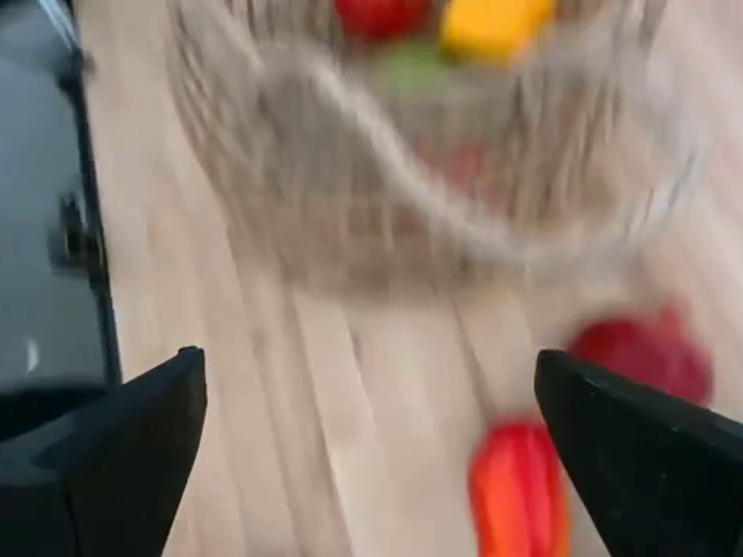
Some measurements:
If the image's left-right axis were kept as is, which side of the red pepper located at (519, 505) would the red apple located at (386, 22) be on: right or left? -> Left.
If crop_x is updated from the red apple's center x to the red pepper located at (519, 505)'s center x, does the crop move toward the right or left? -> Right.
